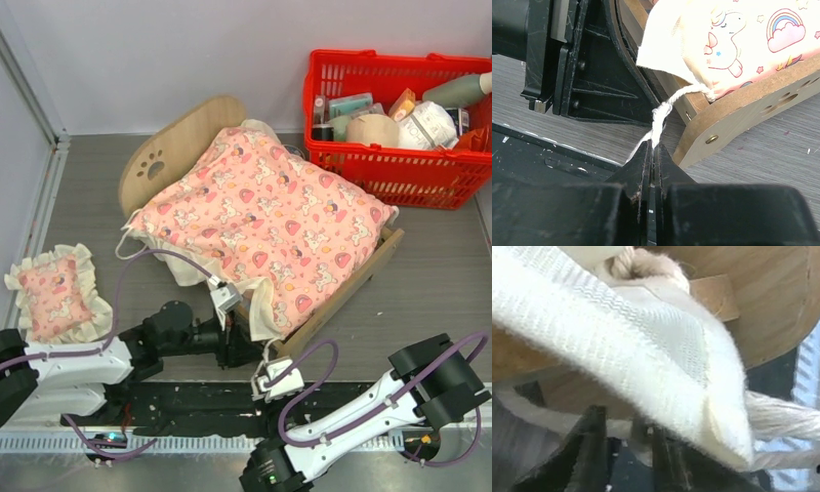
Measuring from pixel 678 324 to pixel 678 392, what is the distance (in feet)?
0.048

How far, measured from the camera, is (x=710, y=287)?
0.143 metres

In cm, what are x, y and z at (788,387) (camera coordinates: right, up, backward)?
(8.5, -1.2, -33.8)

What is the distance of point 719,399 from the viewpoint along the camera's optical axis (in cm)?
10.4

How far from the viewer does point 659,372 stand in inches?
3.63

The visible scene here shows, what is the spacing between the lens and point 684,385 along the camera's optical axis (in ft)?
0.320

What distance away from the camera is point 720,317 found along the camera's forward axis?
5.61 inches

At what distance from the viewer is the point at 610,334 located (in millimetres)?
84

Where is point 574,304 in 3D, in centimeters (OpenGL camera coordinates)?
(-1.2, 1.0, -7.9)

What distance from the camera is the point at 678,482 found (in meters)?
0.091

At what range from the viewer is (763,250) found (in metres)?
0.140

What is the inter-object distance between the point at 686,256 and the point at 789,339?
0.040 metres

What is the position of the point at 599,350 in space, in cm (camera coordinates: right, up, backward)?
(-0.9, 0.3, -8.2)

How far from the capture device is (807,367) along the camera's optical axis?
35.7 centimetres
